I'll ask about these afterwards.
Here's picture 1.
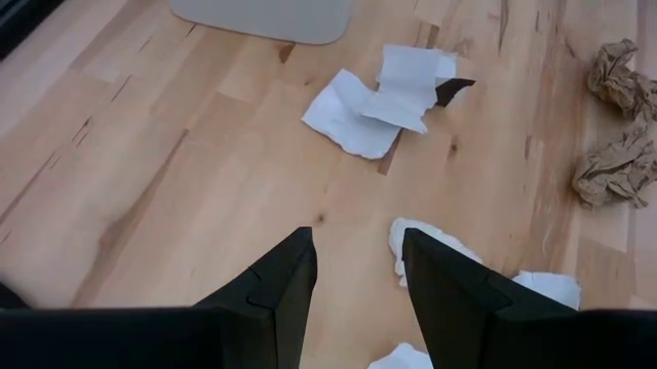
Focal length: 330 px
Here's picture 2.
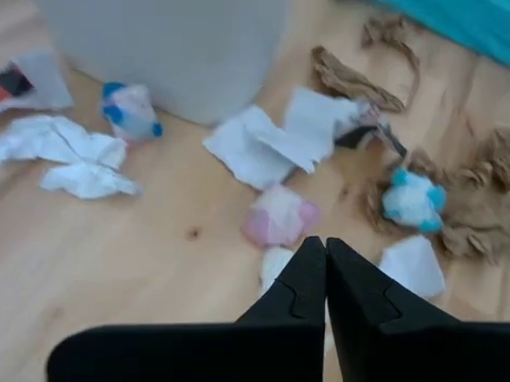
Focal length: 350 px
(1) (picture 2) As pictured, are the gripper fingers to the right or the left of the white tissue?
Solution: Right
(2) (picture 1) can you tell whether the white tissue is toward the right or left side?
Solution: Right
